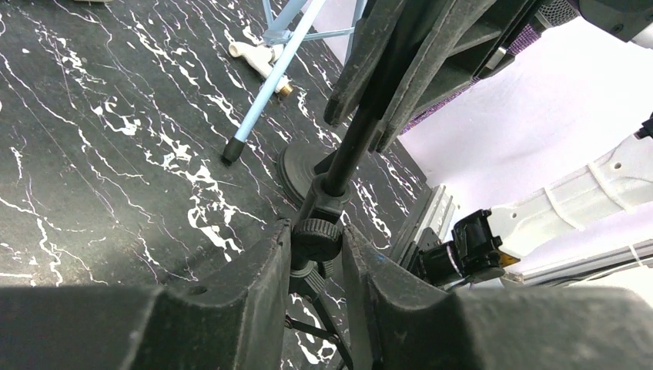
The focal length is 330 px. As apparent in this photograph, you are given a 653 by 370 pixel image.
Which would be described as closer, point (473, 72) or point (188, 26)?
point (473, 72)

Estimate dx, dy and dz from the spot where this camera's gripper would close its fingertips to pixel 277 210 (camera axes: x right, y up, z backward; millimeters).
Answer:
(-50, -10, -258)

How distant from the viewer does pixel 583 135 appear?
61.5 cm

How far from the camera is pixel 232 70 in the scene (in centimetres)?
47.6

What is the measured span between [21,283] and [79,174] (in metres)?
0.093

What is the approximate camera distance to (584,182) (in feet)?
1.241

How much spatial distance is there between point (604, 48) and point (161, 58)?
2.264 feet

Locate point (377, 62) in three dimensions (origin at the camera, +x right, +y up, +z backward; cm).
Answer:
(1.8, 3.9, -10.4)

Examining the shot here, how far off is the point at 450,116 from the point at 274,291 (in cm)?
71.1

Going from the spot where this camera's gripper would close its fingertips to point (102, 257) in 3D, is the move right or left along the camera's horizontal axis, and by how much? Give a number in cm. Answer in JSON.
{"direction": "left", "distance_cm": 16.9}

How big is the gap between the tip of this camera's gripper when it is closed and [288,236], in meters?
0.023

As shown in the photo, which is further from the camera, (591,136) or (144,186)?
(591,136)

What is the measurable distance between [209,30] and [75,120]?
0.861 ft

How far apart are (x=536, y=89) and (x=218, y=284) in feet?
2.371

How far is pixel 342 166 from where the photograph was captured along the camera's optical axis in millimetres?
136

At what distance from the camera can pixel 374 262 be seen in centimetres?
9.6

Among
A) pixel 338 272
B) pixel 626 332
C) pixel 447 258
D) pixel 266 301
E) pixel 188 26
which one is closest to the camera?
pixel 626 332

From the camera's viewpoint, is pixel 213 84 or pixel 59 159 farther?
pixel 213 84

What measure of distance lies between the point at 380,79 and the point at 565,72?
0.663m

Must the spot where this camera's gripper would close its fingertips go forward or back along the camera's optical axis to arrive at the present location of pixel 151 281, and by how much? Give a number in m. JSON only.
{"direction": "forward", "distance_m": 0.126}

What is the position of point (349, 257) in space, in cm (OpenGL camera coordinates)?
(0.9, -2.2, -10.7)

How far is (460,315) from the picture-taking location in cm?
3.3

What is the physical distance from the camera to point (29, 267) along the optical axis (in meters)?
0.227

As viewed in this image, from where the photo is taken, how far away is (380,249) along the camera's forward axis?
0.515 meters

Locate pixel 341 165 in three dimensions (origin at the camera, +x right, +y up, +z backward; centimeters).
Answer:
(0.9, 0.9, -13.6)

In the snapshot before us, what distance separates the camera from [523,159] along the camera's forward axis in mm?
681

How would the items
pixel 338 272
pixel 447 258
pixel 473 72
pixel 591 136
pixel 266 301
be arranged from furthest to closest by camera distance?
pixel 591 136, pixel 447 258, pixel 338 272, pixel 473 72, pixel 266 301
